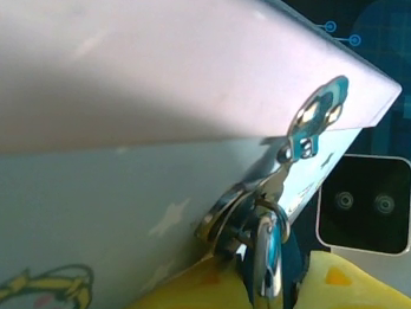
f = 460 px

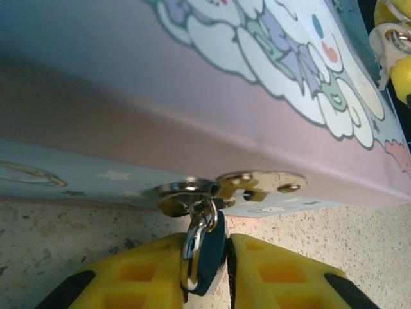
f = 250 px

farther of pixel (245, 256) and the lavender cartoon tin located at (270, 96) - pixel (245, 256)
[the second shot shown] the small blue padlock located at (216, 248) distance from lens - 72 millimetres
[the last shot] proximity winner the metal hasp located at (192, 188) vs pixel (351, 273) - the metal hasp located at (192, 188)
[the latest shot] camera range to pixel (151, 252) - 74 millimetres
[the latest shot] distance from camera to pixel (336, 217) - 206 millimetres
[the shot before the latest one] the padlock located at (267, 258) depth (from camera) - 78 millimetres
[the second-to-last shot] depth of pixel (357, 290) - 74 millimetres
